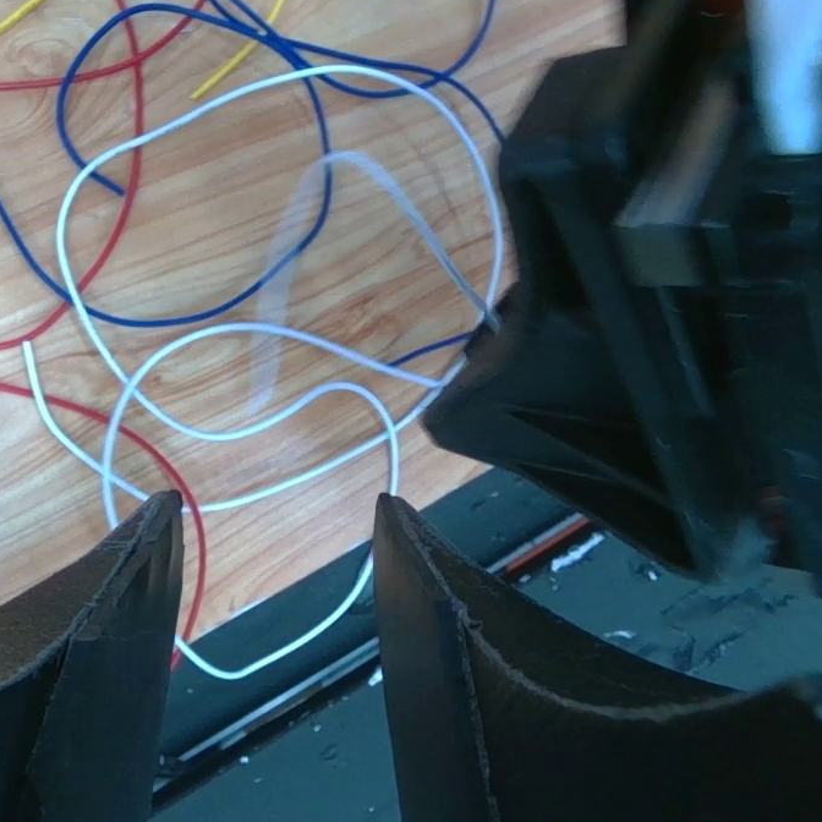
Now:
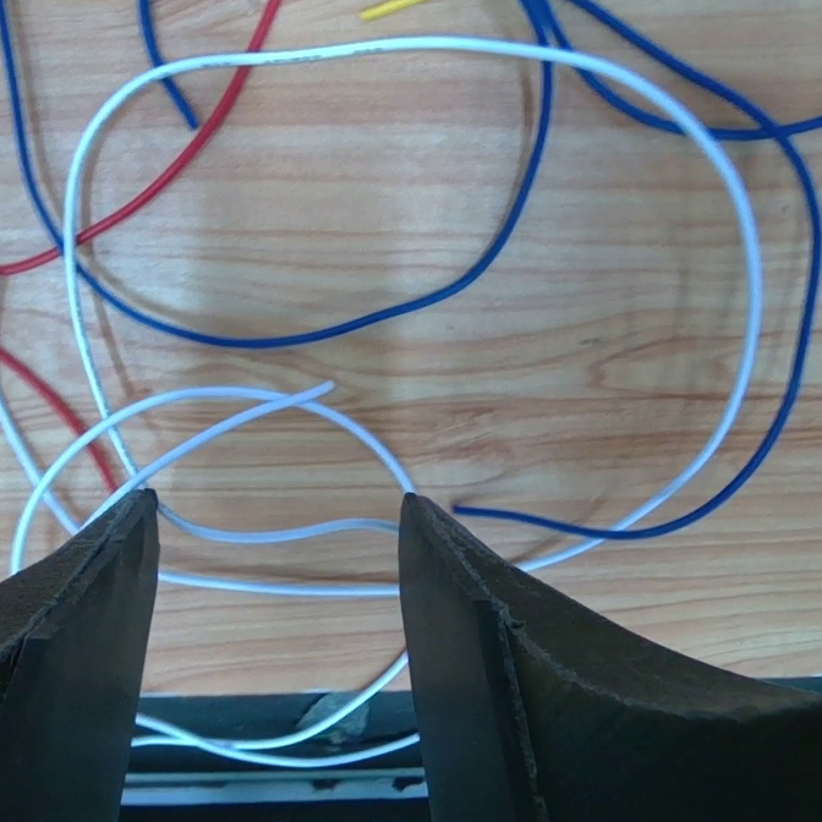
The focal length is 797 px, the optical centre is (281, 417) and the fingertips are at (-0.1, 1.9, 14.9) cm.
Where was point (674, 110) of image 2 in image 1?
[386, 81]
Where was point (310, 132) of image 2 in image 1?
[190, 173]
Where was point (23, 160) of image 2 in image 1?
[25, 255]
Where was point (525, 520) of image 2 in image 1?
[427, 348]
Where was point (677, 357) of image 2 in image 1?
[458, 220]
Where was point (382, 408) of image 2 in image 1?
[310, 323]
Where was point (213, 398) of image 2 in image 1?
[201, 364]
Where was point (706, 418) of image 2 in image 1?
[490, 250]
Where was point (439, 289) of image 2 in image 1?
[306, 236]
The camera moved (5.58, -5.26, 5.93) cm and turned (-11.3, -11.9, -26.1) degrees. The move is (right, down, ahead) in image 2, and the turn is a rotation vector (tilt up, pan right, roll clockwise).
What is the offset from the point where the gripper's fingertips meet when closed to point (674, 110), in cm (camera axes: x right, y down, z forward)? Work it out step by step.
In image 1: (386, 81)
Lens distortion: small
With the camera's turn undone = (386, 81) rotated by (11.3, 11.9, 26.1) degrees = (785, -12)
Shift in y = -12 - 110 = -122 px
Pixels from centre = -12 - 417 = -429 px
Depth = (focal length * move down - pixels from centre * move ahead) / shift = (797 * (-5.26) - (-429) * 5.93) / (-122) = (-4192.22 - (-2543.97)) / (-122) = -1648.25 / (-122) = 13.5 cm
Right of the camera = (x - centre x) * depth / focal length = (674 - 281) * 13.5 / 797 = 6.7 cm
Down from the camera = (y - centre y) * depth / focal length = (110 - 417) * 13.5 / 797 = -5.2 cm
From the fingertips = (right, down, depth) - fingertips = (6.7, -5.2, 13.5) - (-0.1, 1.9, 14.9) = (6.8, -7.1, -1.4) cm
Between the fingers? no
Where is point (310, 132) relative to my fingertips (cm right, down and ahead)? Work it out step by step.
In image 1: (190, 173)
Lens distortion: small
With the camera's turn undone = (190, 173) rotated by (11.3, 11.9, 26.1) degrees = (517, 10)
Shift in x = 517 - 310 = 207 px
Pixels from centre = 517 - 281 = 236 px
Depth = (focal length * move right - pixels from centre * move ahead) / shift = (797 * 5.58 - 236 * 5.93) / 207 = (4447.26 - 1399.48) / 207 = 3047.78 / 207 = 14.7 cm
Right of the camera = (x - centre x) * depth / focal length = (310 - 281) * 14.7 / 797 = 0.5 cm
Down from the camera = (y - centre y) * depth / focal length = (132 - 417) * 14.7 / 797 = -5.3 cm
From the fingertips = (right, down, depth) - fingertips = (0.5, -5.3, 14.7) - (-0.1, 1.9, 14.9) = (0.6, -7.2, -0.2) cm
Between the fingers? no
